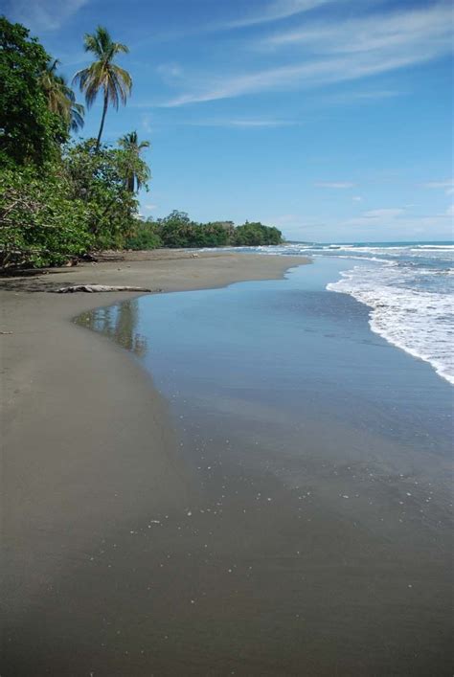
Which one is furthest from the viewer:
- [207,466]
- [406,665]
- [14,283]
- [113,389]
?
[14,283]

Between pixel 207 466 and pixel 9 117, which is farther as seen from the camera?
pixel 9 117

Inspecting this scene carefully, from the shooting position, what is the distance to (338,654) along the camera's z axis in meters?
1.84

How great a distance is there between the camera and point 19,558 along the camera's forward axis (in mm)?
2305

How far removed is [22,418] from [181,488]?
180cm

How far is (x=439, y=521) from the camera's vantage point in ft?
8.89

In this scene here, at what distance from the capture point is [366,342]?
762 centimetres

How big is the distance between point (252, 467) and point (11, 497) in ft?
5.11

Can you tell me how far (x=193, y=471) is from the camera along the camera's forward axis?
3.23m

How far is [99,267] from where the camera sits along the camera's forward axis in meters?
23.8

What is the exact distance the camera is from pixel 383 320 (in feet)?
31.7

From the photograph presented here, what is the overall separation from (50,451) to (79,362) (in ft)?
8.68

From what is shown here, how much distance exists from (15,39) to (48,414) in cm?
1601

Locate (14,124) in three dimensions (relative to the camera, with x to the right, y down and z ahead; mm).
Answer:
(-7016, -7064, 15453)

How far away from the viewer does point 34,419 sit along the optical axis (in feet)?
13.2

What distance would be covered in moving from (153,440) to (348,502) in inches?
62.4

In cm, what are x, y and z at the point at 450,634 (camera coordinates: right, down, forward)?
(93, 123, 194)

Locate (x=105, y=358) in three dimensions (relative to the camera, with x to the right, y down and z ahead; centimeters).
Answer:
(-161, 27, 622)

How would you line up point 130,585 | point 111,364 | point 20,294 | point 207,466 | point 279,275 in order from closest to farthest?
1. point 130,585
2. point 207,466
3. point 111,364
4. point 20,294
5. point 279,275

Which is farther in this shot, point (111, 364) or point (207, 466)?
point (111, 364)

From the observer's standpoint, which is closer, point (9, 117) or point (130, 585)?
point (130, 585)

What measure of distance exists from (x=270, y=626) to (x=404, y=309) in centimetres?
998

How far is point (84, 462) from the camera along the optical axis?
3289 millimetres
